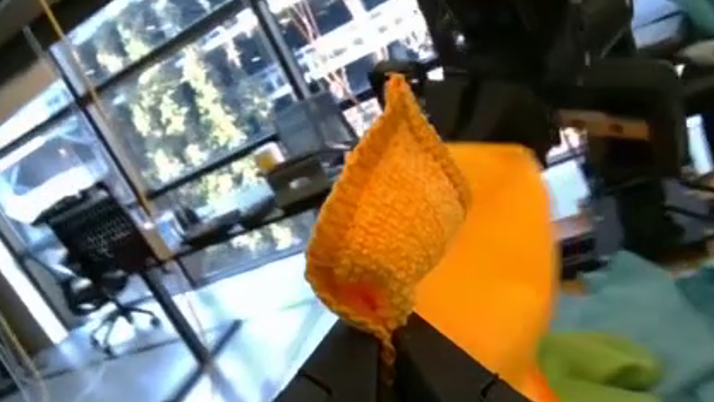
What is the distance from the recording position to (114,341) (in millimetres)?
4187

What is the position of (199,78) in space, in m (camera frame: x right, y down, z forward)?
(-1.056, -0.816, 3.732)

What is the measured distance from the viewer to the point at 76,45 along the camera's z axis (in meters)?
3.899

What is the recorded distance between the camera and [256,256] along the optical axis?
13.520ft

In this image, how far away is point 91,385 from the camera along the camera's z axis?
358.0cm

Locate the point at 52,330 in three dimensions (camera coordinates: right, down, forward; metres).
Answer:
(-2.629, 1.117, 4.600)

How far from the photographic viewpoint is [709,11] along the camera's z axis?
962 mm

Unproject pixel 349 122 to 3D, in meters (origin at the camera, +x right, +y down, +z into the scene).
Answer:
(-0.055, -0.489, 3.575)

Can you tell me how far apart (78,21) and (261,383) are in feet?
9.333

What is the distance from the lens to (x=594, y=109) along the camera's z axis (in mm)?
314

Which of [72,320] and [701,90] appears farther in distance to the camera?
[72,320]

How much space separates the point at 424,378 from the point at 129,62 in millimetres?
4195

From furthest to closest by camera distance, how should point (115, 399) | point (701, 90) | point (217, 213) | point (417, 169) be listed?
1. point (115, 399)
2. point (217, 213)
3. point (701, 90)
4. point (417, 169)

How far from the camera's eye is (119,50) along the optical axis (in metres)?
3.826

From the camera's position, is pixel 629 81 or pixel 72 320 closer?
pixel 629 81

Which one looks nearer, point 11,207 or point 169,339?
point 169,339

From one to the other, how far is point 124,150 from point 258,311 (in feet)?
5.444

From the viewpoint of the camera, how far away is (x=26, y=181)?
4373mm

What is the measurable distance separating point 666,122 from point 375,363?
271 millimetres

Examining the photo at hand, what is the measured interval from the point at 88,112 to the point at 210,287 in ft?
5.240

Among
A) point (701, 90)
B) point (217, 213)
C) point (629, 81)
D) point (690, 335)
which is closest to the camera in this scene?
point (629, 81)

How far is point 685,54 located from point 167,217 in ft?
7.046

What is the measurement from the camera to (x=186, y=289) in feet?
14.652
